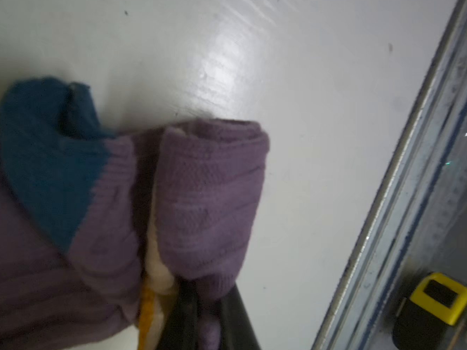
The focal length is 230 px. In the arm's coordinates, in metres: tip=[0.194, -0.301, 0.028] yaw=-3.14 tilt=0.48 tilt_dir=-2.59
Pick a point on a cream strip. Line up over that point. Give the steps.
Cream strip: at (159, 268)
Spot straight below the gripper: (189, 260)
Gap right in the image: about -0.019 m
Gap up in the image: about 0.017 m (measured in the arm's xy plane; from this camera angle, the point appears below the landing spot)
Image right, in the arm's axes = (cos(yaw), sin(yaw)) = (cos(-3.14), sin(-3.14)) = (-1.000, -0.002)
Image up, in the arm's axes = (-sin(yaw), cos(yaw)) = (0.002, -1.000)
Move = gap right * image right + gap up * image up = -0.019 * (-1.000, -0.002) + 0.017 * (0.002, -1.000) = (0.019, -0.017) m
Target = tip + move = (0.194, -0.301) + (0.019, -0.017) = (0.213, -0.318) m
Length of the move = sqrt(0.019^2 + (-0.017)^2) = 0.025 m
Lined up before moving (within 0.02 m)? 0.025 >= 0.02, so no
